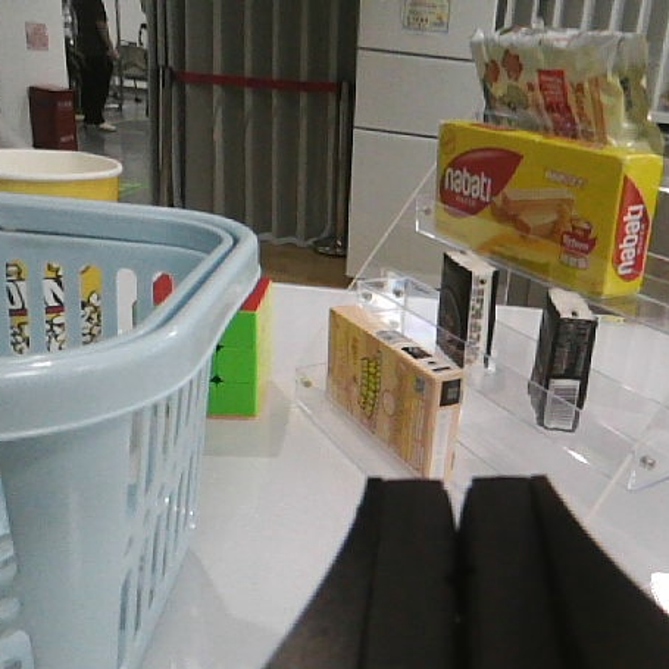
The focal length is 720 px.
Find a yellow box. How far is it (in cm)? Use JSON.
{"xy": [560, 206], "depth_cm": 49.0}
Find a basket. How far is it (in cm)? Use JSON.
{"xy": [93, 393], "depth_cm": 21.1}
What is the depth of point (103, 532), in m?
0.255
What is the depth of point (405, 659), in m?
0.074
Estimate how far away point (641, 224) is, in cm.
46.8
